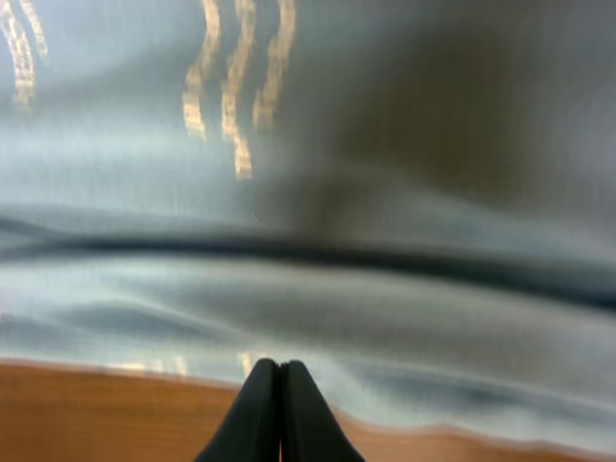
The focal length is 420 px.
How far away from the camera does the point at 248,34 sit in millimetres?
99

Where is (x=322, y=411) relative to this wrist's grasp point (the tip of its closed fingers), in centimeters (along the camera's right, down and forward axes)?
(0.9, -0.5, -2.6)

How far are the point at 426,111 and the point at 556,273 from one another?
60 millimetres

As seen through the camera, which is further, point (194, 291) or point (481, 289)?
point (194, 291)

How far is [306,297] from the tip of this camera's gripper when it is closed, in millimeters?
50

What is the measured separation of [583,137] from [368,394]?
4.50 inches

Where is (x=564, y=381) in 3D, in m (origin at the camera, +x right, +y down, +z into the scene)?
(0.083, 0.049, 0.141)

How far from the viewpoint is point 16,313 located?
0.606 ft

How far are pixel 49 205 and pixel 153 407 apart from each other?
0.117 meters

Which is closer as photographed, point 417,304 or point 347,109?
point 347,109

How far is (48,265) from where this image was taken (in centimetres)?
16.1

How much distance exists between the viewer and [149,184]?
128 mm

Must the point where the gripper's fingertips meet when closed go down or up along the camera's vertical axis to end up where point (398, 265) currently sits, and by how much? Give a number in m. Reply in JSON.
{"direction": "up", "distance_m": 0.024}

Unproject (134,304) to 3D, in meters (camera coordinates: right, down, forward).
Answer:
(-0.070, 0.030, 0.163)

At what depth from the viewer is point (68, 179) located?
0.439 ft

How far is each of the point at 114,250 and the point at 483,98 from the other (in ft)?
0.419

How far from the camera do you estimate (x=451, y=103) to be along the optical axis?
10.0 cm

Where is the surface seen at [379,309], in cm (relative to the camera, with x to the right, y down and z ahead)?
(2.3, 2.6, 13.9)

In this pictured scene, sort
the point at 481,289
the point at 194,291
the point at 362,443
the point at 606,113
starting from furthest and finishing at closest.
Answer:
the point at 362,443
the point at 194,291
the point at 481,289
the point at 606,113

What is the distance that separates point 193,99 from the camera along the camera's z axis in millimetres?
110

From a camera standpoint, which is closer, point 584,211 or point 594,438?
point 584,211

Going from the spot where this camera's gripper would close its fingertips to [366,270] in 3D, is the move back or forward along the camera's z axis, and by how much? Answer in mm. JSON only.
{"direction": "forward", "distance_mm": 37}

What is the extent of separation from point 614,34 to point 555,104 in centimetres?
1.6

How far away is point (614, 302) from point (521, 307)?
0.023 m

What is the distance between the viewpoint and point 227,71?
0.105 metres

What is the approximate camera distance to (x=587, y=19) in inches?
3.43

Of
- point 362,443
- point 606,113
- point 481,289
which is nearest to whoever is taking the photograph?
point 606,113
